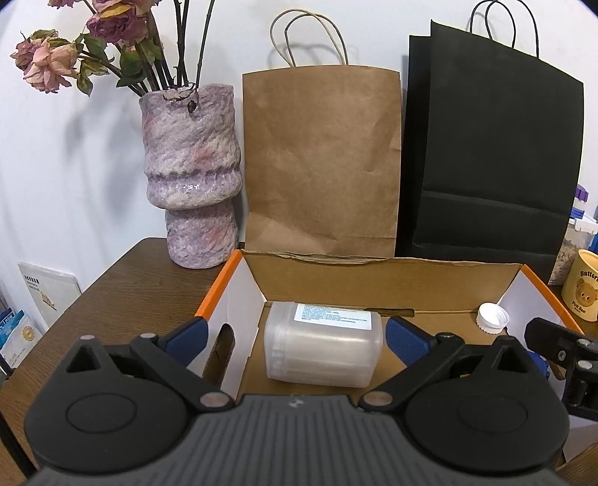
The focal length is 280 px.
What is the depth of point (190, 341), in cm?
11.4
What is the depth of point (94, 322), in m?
0.266
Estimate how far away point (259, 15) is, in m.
0.295
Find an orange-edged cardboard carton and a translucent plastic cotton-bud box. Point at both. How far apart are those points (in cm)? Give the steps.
Orange-edged cardboard carton: pixel (220, 285), depth: about 22.3 cm
Translucent plastic cotton-bud box: pixel (322, 345), depth: about 19.1 cm
Difference across the image: about 9.0 cm
Depth difference = 22.3 - 19.1 = 3.2 cm
Distance = sqrt(difference across the image^2 + depth difference^2) = sqrt(9.0^2 + 3.2^2) = 9.6 cm
